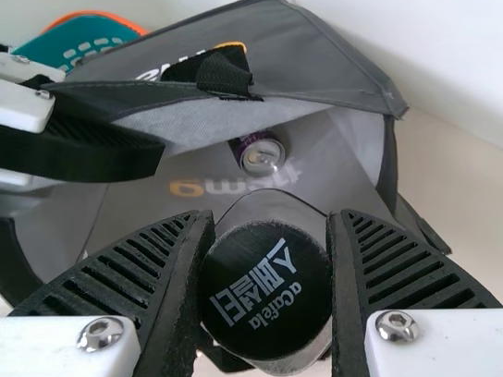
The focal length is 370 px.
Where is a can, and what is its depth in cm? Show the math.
Location: (260, 152)
Opposite edges: (237, 161), (283, 147)
Span in pixels = sqrt((283 - 237)**2 + (161 - 147)**2) = 48 px
Actual span ~ 5.5 cm
Distance from the camera = focal length * actual span / span in pixels = 370 * 5.5 / 48 = 42.4 cm
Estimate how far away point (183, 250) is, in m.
0.10
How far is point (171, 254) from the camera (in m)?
0.10
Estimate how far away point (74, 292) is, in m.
0.08
